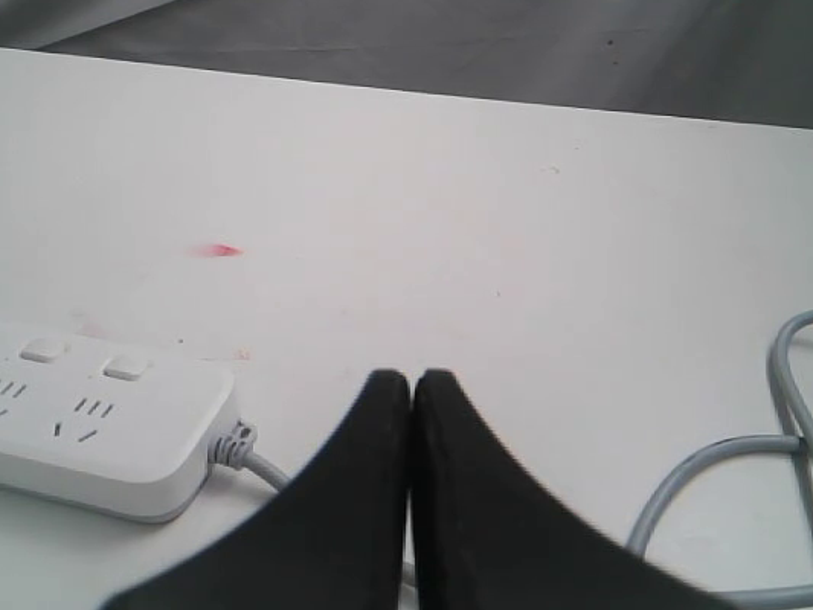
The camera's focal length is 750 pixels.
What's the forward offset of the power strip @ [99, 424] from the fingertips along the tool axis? 167 millimeters
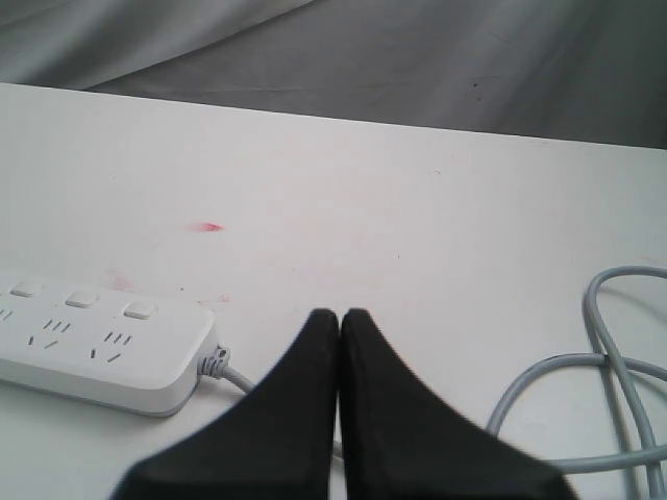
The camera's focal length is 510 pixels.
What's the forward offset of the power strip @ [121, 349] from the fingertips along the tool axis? 164 millimeters
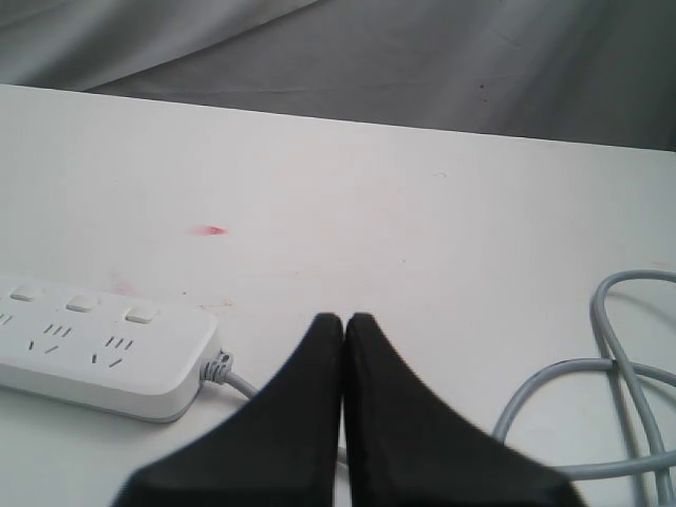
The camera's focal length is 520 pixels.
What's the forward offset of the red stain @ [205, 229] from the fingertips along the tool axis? 344 millimeters
